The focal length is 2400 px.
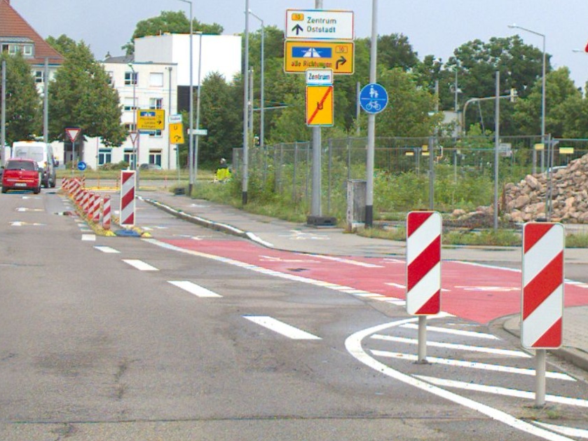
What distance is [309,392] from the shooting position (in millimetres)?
15611

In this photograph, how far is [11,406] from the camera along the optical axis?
47.8 ft

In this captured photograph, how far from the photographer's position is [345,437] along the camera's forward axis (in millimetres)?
13073

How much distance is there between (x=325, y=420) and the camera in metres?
13.9

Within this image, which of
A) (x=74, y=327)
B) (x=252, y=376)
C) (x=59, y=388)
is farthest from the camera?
(x=74, y=327)

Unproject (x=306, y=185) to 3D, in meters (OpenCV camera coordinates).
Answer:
(0.35, -0.97, 67.08)

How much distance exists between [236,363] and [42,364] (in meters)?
1.42

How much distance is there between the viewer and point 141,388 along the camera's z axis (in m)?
15.6

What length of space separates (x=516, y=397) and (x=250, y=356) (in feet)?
11.3

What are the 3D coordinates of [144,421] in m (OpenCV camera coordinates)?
(-0.87, 1.15, 13.91)

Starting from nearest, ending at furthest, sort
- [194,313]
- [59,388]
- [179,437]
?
1. [179,437]
2. [59,388]
3. [194,313]

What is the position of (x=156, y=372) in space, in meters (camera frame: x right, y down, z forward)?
(-0.96, 1.06, 16.85)

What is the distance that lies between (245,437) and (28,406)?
6.51 ft

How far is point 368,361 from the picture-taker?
18.1m

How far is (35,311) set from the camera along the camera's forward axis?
22.8 meters

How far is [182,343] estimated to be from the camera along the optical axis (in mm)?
19400

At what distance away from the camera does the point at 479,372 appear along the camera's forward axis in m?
17.1

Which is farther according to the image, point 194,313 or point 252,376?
point 194,313

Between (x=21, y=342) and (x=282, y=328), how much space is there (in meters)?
2.84

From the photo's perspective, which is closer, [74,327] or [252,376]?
[252,376]

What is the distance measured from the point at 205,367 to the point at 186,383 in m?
1.22

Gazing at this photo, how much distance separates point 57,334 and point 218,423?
646 centimetres
